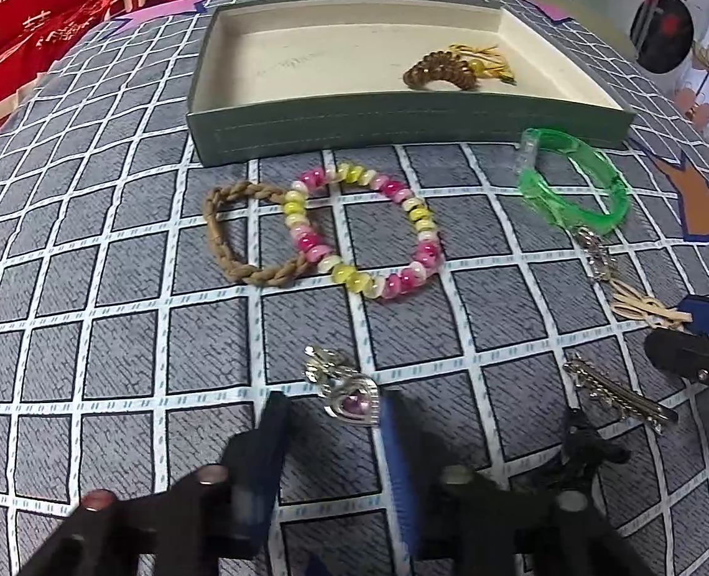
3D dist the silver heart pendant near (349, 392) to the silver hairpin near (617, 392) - 11.3 cm
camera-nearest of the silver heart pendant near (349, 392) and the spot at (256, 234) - the silver heart pendant near (349, 392)
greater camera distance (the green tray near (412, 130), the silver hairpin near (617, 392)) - the green tray
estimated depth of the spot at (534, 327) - 14.7 cm
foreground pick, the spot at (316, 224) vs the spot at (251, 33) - the spot at (316, 224)
